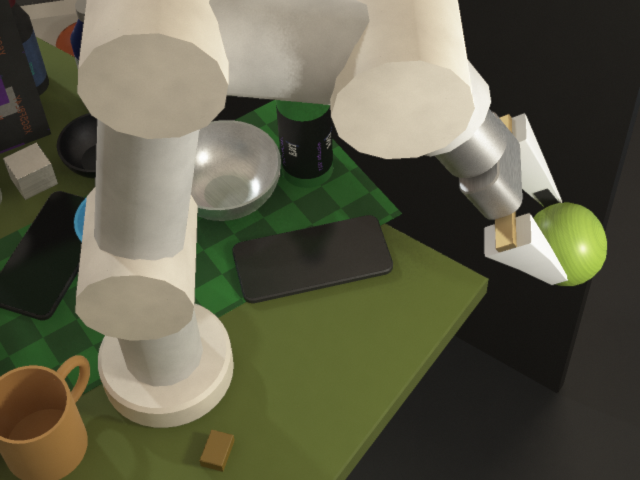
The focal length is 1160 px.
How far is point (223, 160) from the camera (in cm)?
128.6
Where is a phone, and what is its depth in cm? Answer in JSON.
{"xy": [43, 260], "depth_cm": 121.4}
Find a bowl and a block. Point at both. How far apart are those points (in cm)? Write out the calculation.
Bowl: pixel (233, 170), depth ~ 128.4 cm
Block: pixel (30, 171), depth ~ 125.4 cm
Difference in the image plane ~ 21.7 cm
Depth difference = 128.4 - 125.4 = 3.0 cm
Distance = sqrt(difference in the image plane**2 + depth difference**2) = sqrt(21.7**2 + 3.0**2) = 21.9 cm
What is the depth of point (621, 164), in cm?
145.1
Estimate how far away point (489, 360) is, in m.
1.940
